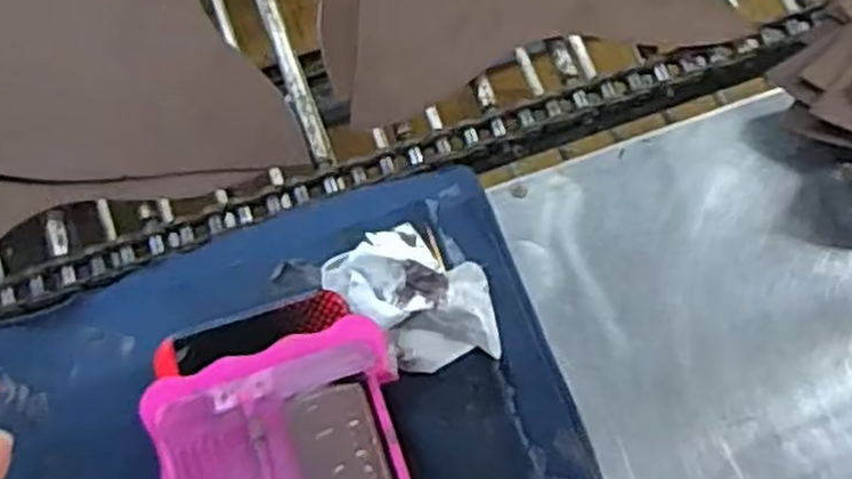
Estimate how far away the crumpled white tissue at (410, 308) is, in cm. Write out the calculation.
Opposite edges: (377, 231), (498, 360)
Physical span ~ 9.9 cm
Span in pixels = sqrt((498 - 377)**2 + (360 - 231)**2) = 177 px
Focal length ~ 870 px
Depth = focal length * physical span / span in pixels = 870 * 9.9 / 177 = 48.7 cm
